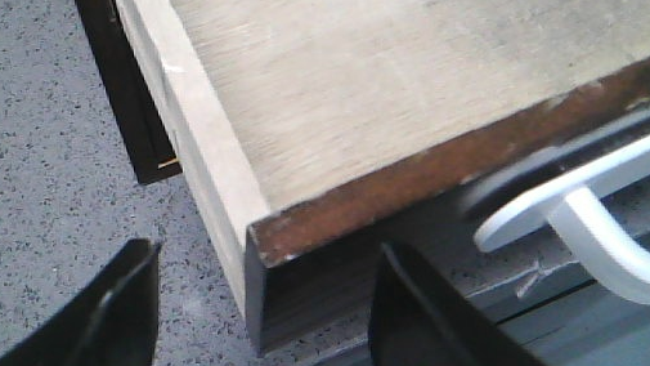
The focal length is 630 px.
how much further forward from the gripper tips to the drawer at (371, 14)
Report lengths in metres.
~0.140 m

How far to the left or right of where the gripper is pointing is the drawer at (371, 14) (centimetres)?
right: 4.1 cm

